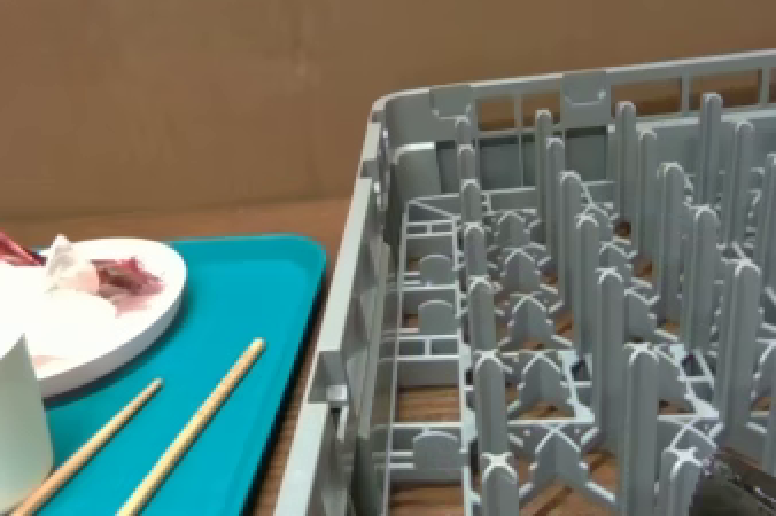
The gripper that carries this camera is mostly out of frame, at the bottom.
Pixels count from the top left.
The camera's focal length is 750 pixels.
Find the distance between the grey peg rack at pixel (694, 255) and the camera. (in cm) 35.0
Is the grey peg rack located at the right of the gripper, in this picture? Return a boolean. true
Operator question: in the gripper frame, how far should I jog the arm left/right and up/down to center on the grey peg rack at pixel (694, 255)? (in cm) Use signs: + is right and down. [17.1, 9.0]
